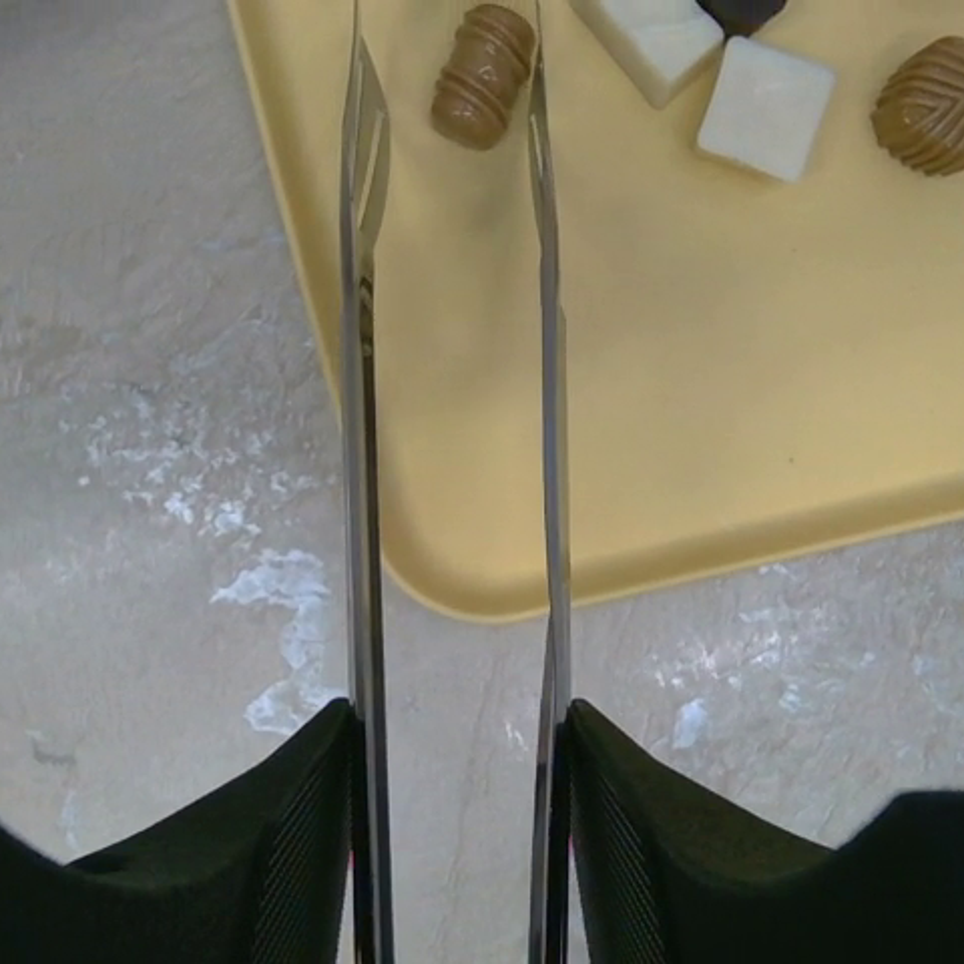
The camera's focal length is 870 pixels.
(1) If the hand sits mid-frame, which side of it, right or left, has more room to spare because of the yellow tray at (888, 350)?
Solution: Left.
(2) Nudging the chocolate at (952, 89) sideways with fingers on its left side in the camera's view: toward the gripper or away from the gripper?
Solution: Away from the gripper.
(3) Which side edge, left or right, would the yellow tray at (888, 350) leave the frame through if it took the shortest horizontal path out?
Solution: Right.
